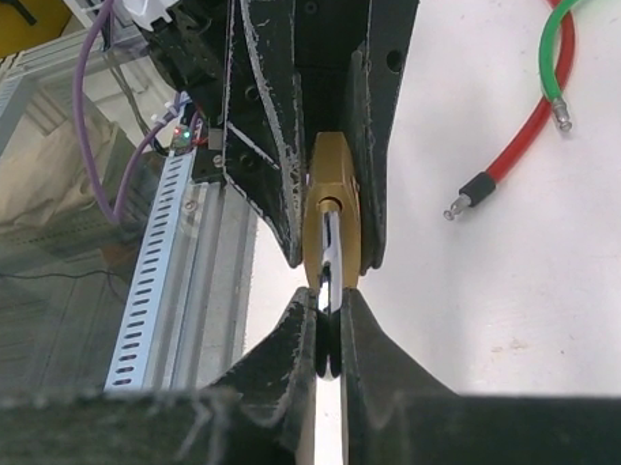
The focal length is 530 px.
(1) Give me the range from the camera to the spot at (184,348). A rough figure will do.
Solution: It's about 44 cm away.
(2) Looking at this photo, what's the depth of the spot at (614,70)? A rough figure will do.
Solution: It's about 44 cm away.
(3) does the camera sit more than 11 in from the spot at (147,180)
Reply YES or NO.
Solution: YES
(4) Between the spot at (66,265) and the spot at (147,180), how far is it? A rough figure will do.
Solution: Just about 15 cm.
